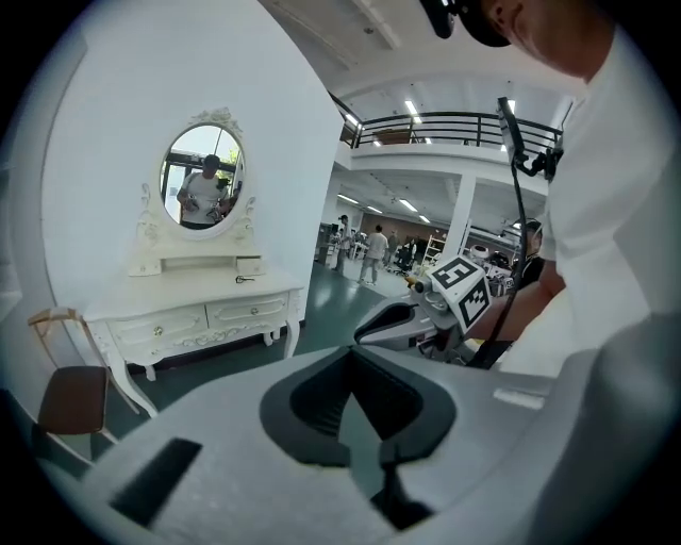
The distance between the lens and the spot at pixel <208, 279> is 65.8 centimeters.
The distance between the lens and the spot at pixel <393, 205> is 522.1 centimeters.
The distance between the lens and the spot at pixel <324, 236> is 433.6 centimeters.
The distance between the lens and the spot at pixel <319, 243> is 435.9 centimeters.
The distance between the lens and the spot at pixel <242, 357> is 116.9 centimeters.
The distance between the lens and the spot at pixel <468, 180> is 225.4 centimeters.
